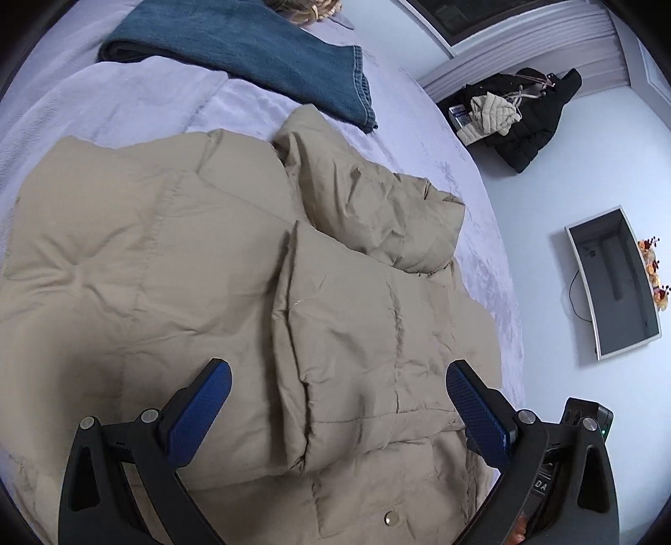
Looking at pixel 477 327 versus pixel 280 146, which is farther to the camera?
pixel 477 327

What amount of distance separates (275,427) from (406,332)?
12.2cm

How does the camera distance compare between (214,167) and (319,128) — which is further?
(319,128)

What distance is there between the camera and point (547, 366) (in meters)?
0.994

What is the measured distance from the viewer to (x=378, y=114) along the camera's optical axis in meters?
0.436

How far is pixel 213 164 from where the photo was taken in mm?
141

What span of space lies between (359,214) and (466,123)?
5.482 feet

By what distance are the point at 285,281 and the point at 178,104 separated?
7.86 inches

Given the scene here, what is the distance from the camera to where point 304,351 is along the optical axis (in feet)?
0.428

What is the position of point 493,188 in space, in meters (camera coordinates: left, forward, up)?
(-1.112, 1.513, 0.703)

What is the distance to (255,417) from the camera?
0.115m

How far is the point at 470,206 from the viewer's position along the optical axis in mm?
683

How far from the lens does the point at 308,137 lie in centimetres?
18.7

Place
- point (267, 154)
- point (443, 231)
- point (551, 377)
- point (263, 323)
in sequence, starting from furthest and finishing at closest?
point (551, 377) → point (443, 231) → point (267, 154) → point (263, 323)

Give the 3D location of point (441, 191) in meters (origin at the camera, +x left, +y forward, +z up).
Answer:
(-0.134, 0.302, 0.123)

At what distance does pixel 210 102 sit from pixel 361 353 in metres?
0.268

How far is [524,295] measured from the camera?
1209mm
